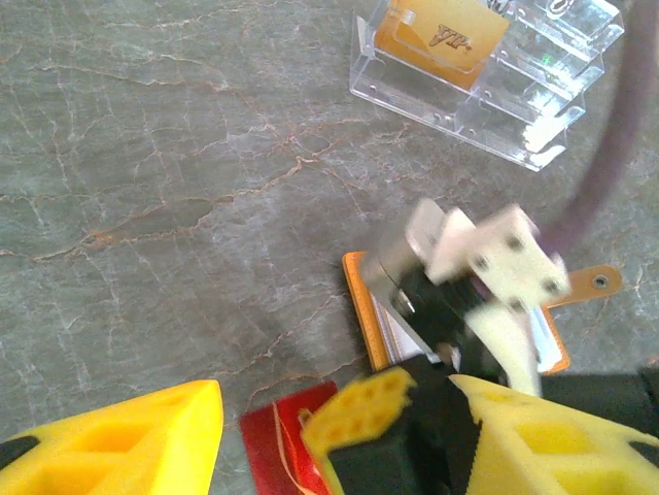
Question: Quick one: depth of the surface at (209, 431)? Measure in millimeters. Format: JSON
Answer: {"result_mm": 88}

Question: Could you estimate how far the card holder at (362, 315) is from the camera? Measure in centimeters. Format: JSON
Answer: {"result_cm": 22.5}

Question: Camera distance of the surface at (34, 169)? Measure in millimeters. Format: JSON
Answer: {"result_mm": 189}

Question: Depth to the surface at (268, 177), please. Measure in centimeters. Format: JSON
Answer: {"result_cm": 24.3}

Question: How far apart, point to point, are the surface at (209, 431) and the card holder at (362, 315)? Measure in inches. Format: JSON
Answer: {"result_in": 5.7}

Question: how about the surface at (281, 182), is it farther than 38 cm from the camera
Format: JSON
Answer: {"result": false}

